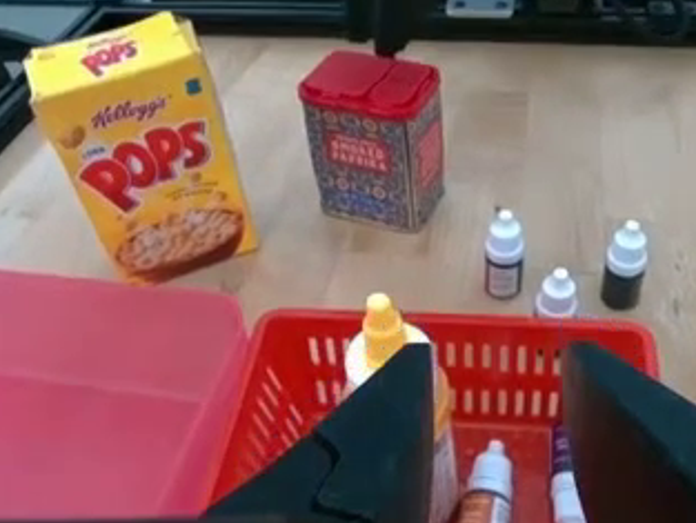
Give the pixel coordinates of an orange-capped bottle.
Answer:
(381, 350)

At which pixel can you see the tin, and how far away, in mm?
(372, 141), 360 mm

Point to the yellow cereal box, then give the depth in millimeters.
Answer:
(143, 147), 335 millimeters

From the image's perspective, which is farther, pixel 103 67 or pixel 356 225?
pixel 356 225

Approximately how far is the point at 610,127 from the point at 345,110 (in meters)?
0.184

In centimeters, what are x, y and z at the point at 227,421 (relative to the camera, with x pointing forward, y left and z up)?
(25.7, 4.1, -5.5)

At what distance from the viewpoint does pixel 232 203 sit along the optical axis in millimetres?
373

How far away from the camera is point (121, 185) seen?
344mm

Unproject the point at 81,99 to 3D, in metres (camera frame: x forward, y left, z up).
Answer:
(0.311, 0.110, 0.068)

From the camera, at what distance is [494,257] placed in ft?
1.093

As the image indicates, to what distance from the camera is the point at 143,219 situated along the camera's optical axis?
1.180 ft

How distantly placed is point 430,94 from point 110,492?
0.230 meters

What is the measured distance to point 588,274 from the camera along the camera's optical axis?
1.164ft

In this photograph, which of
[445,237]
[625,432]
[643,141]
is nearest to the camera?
[625,432]

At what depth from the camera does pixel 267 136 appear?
476 millimetres

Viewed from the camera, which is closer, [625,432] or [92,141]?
[625,432]

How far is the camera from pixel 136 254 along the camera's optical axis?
37.2 cm

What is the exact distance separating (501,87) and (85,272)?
0.286 m

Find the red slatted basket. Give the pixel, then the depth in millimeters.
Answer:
(270, 417), 280 millimeters

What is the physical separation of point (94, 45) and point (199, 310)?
0.127m

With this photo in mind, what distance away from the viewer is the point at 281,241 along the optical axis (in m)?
0.404
